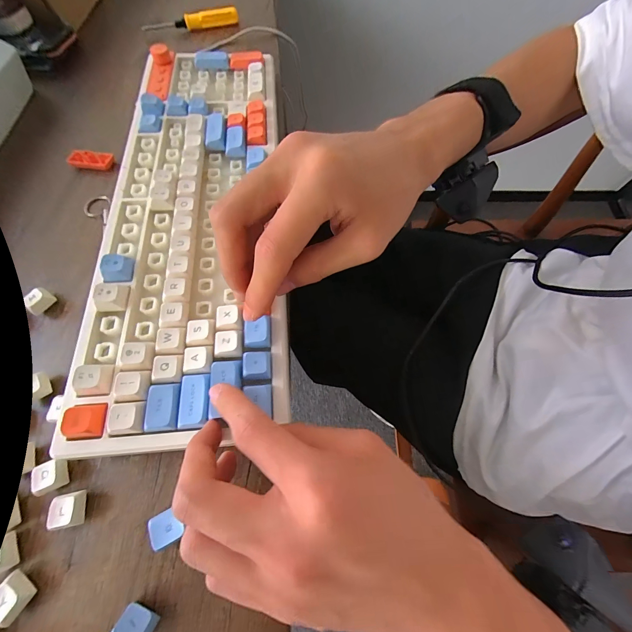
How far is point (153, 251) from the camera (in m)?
0.232
